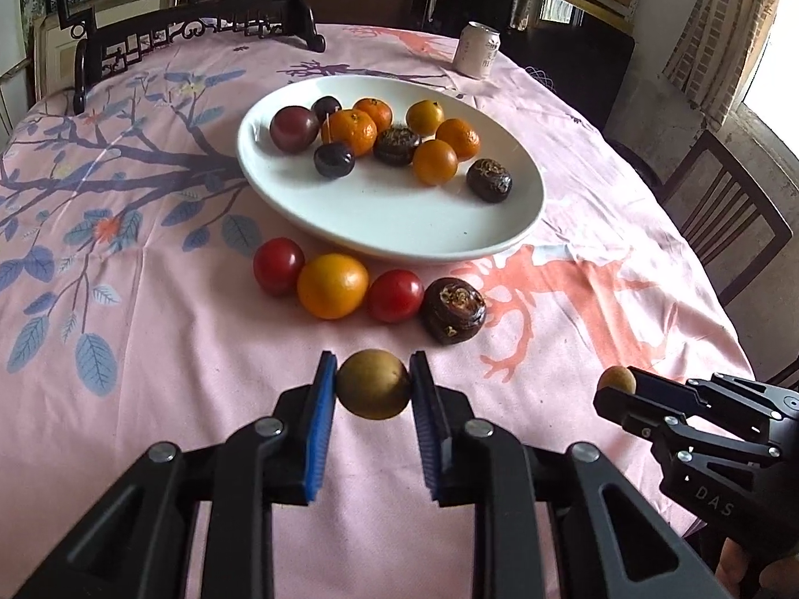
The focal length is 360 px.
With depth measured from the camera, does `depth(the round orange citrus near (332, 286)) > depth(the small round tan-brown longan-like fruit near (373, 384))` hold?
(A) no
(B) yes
B
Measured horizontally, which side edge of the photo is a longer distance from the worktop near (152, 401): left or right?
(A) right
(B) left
A
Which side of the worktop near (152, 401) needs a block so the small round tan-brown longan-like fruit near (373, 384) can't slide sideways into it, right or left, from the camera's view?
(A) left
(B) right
B
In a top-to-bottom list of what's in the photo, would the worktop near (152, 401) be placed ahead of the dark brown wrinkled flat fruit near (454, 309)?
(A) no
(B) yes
A
